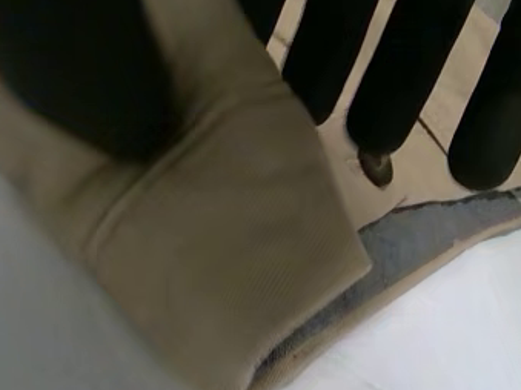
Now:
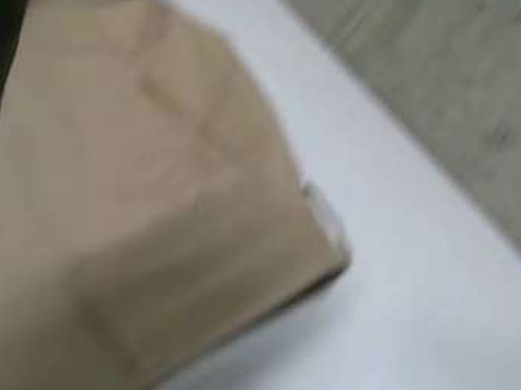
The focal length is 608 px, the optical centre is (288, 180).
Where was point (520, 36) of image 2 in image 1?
out of view
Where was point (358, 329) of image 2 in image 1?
[494, 258]
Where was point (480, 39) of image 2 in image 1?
out of view
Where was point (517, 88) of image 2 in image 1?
out of view
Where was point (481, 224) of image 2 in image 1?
out of view
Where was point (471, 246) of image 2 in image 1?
out of view
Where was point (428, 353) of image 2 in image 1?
out of view
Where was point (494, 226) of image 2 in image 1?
out of view
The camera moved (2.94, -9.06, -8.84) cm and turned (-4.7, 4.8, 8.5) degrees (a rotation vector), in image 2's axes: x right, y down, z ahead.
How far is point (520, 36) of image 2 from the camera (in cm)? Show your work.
Match in image 1: out of view, so can't triangulate
Estimated depth ≈ 60.9 cm
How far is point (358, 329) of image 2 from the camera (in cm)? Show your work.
Match in image 1: (494, 258)
Lens distortion: small
Corrected for the turn = (494, 258) rotated by (4.7, -4.8, -8.5) degrees = (443, 180)
Shift in y = 180 - 329 = -149 px
Pixels from centre = 180 - 180 = 0 px
Depth = (focal length · move down - pixels from centre · move ahead) / shift = (608 · (-9.06) - 0 · (-8.84)) / (-149) = (-5508.48 - 0) / (-149) = -5508.48 / (-149) = 37.0 cm
